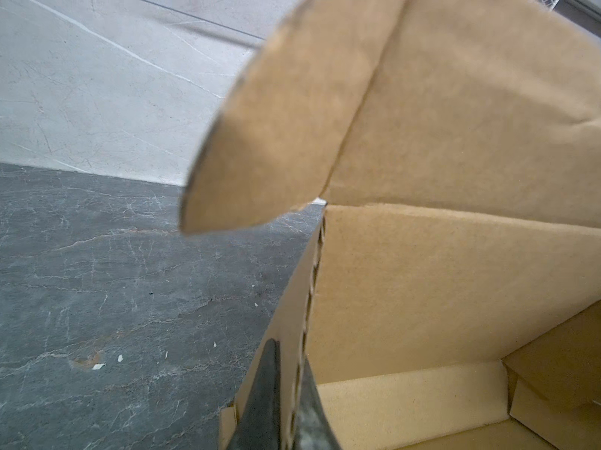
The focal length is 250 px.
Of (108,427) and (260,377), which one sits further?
(108,427)

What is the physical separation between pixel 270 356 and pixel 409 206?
2.57 inches

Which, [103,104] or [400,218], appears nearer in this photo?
[400,218]

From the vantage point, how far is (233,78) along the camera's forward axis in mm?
367

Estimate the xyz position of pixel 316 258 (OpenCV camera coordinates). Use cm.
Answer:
(0.5, 1.0, 8.2)

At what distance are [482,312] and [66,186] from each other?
47.3 cm

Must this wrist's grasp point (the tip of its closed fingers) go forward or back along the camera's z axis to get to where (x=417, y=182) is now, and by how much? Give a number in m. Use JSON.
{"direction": "back", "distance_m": 0.018}

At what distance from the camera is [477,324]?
194 mm

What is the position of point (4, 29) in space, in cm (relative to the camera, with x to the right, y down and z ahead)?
(-36.0, -22.2, 27.2)

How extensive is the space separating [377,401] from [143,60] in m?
0.460

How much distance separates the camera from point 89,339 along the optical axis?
199 mm

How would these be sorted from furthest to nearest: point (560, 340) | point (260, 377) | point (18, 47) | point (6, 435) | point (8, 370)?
point (18, 47) > point (560, 340) > point (8, 370) > point (6, 435) > point (260, 377)

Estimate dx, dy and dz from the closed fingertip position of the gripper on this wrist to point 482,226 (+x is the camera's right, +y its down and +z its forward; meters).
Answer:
(0.078, -0.046, 0.007)

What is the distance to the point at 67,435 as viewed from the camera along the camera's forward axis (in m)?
0.156

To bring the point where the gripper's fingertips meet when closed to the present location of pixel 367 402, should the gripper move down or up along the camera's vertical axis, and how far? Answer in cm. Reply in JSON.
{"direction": "down", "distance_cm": 9.0}

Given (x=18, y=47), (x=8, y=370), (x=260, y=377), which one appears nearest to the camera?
(x=260, y=377)

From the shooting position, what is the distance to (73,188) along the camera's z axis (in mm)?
320

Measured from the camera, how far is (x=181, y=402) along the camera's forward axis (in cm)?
18.9

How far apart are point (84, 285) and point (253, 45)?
349 millimetres

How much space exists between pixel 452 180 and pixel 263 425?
0.083 metres

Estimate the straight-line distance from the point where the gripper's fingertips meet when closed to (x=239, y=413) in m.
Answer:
0.074

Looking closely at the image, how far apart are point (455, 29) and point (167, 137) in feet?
1.401

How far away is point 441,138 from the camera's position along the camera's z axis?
68 mm

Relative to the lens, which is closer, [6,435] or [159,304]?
[6,435]

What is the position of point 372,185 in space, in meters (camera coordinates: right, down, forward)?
(0.020, -0.011, 0.073)

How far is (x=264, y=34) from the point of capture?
34.6 cm

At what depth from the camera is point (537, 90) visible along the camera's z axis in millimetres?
65
